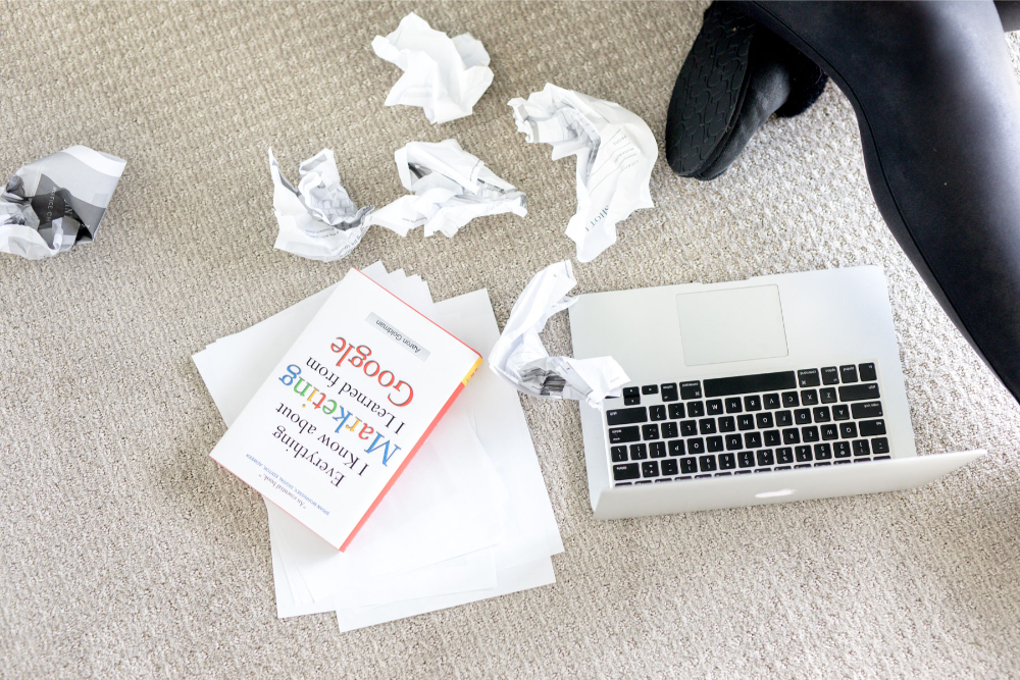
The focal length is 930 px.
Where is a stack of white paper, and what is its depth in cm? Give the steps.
Location: (429, 505)
Edges: (283, 312), (494, 593)
Size in pixels = √((494 − 283)² + (593 − 312)²) = 351 px
Actual size ≈ 34.3 cm
Depth = focal length × actual size / size in pixels = 930 × 34.3 / 351 = 90.9 cm
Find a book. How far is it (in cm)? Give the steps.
Location: (347, 408)
Edges: (273, 502), (420, 314)
Size in pixels = √((420 − 273)² + (502 − 314)²) = 239 px
Actual size ≈ 23.0 cm
Depth = focal length × actual size / size in pixels = 930 × 23.0 / 239 = 89.5 cm
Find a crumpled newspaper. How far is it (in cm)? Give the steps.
Location: (597, 155)
Edges: (554, 86), (615, 241)
Size in pixels = √((615 − 554)² + (241 − 86)²) = 167 px
Actual size ≈ 16.1 cm
Depth = focal length × actual size / size in pixels = 930 × 16.1 / 167 = 89.7 cm
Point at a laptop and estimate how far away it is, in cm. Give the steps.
Location: (748, 396)
Edges: (582, 402), (980, 451)
Size in pixels = √((980 − 582)² + (451 − 402)²) = 401 px
Actual size ≈ 37.8 cm
Depth = focal length × actual size / size in pixels = 930 × 37.8 / 401 = 87.7 cm
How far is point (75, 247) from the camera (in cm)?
94.5
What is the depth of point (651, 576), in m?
0.902
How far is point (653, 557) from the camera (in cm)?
90.3
